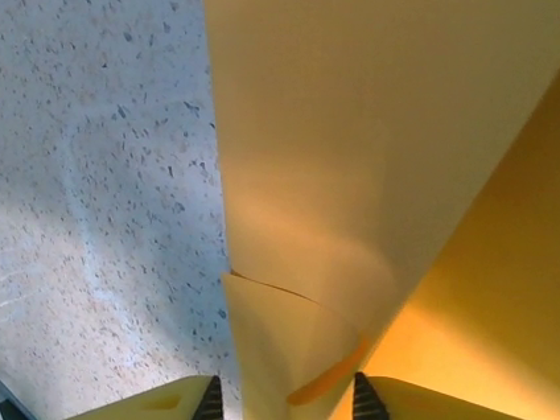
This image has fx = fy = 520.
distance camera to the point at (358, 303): 12.0 centimetres
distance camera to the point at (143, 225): 18.6 centimetres
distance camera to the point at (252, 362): 16.1 centimetres
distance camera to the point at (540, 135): 8.1 centimetres
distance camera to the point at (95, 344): 26.6 centimetres
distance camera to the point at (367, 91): 10.1 centimetres
